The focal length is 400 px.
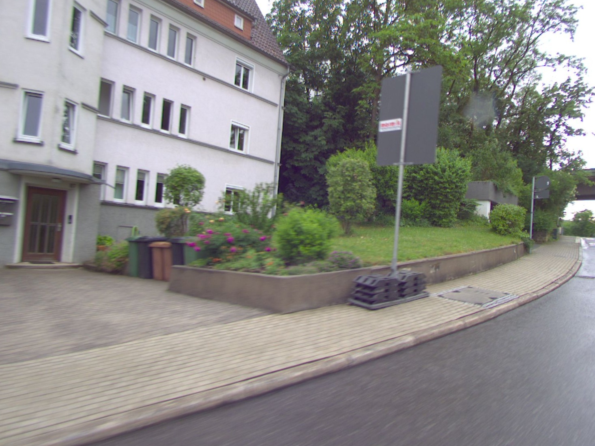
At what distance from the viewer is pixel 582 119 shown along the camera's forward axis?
38.2 metres

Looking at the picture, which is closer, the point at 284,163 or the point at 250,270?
the point at 250,270

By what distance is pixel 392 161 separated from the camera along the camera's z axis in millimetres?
7352

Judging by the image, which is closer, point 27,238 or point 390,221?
point 27,238

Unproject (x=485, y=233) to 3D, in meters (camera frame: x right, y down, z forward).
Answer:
(7.05, 0.39, 14.83)

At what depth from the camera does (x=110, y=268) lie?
452 inches

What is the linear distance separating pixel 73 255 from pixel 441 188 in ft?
45.4

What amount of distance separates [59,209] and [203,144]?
6718mm

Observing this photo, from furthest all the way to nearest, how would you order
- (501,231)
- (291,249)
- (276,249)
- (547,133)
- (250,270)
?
(547,133) → (501,231) → (276,249) → (291,249) → (250,270)

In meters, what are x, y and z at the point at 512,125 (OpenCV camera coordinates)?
(23.16, -10.05, 42.42)

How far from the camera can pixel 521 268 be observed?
38.4 feet

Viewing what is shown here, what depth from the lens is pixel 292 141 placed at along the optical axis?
74.5ft

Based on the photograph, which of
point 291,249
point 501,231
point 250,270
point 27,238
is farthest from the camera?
point 501,231

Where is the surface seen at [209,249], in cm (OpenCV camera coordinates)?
(-174, 51, 810)

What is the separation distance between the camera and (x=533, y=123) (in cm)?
3692

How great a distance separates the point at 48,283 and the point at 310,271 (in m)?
6.08

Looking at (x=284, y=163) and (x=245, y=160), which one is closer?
(x=245, y=160)

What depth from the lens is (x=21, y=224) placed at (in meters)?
11.8

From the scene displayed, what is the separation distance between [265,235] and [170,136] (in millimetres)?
10249

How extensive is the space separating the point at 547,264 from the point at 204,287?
1116 centimetres

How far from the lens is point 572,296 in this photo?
8453mm

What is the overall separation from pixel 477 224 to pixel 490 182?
2646mm

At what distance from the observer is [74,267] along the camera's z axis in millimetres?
12631
